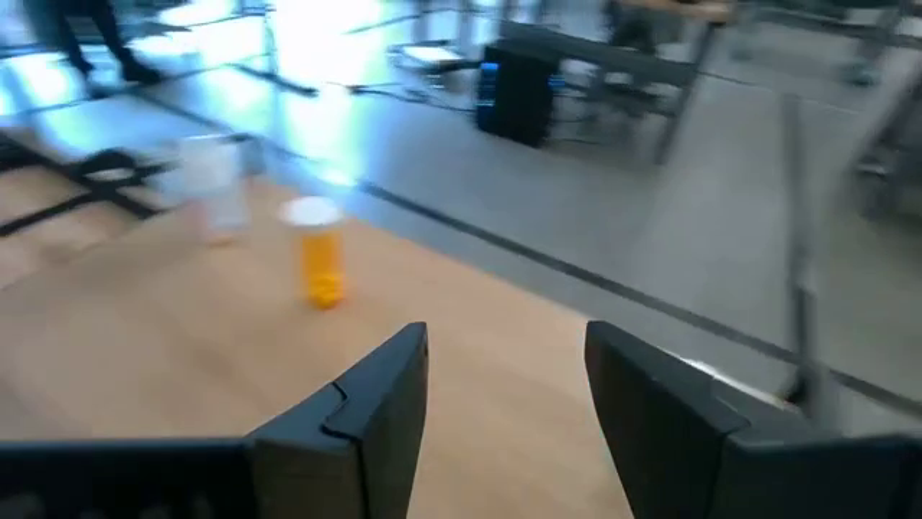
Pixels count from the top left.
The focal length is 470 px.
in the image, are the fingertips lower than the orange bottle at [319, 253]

yes

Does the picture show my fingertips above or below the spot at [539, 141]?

below

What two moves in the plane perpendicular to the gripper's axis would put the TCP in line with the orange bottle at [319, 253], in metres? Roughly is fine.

0.09 left, 0.03 down

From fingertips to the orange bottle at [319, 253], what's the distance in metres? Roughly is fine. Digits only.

0.16

